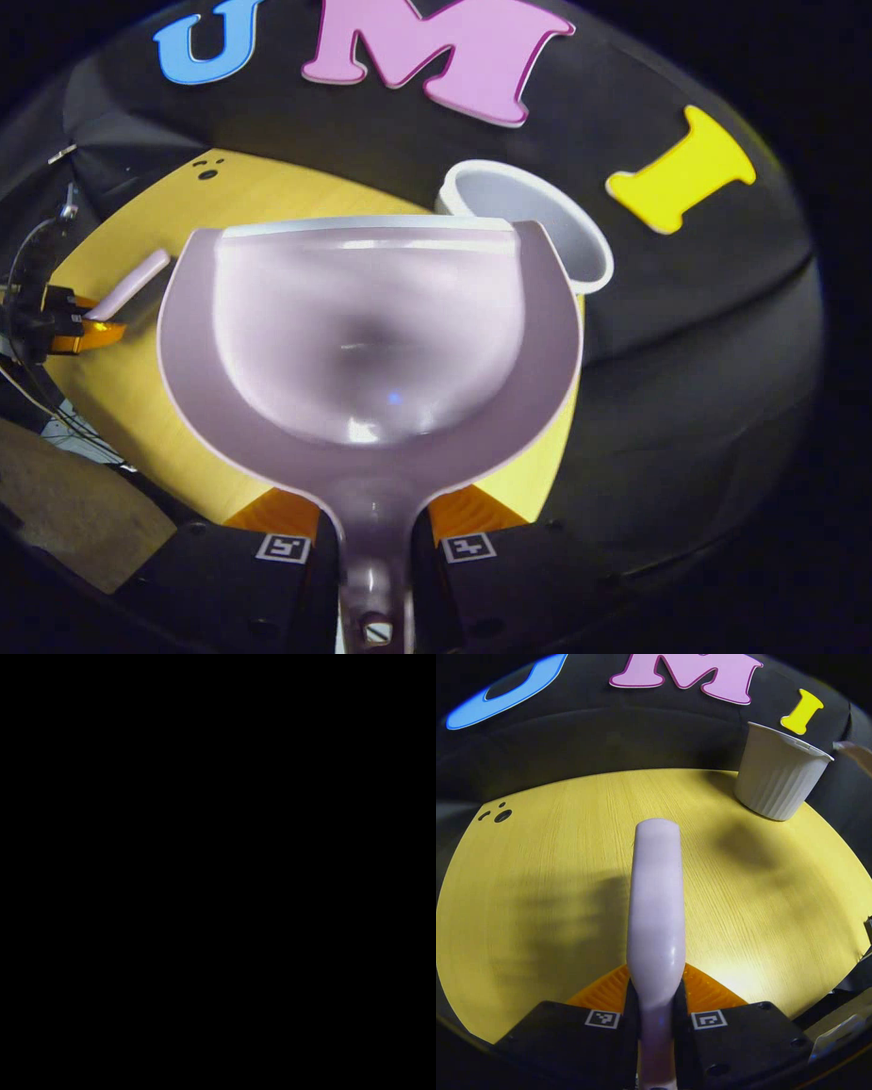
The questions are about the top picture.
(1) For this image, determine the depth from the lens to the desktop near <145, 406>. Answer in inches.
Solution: 10.4 inches
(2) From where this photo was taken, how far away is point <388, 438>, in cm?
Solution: 14.3 centimeters
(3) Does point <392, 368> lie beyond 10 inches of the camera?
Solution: no
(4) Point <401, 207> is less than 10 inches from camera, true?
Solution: no
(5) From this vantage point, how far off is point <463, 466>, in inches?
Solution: 4.5 inches
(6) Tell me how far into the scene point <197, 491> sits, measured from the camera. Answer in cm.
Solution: 24.7 centimeters
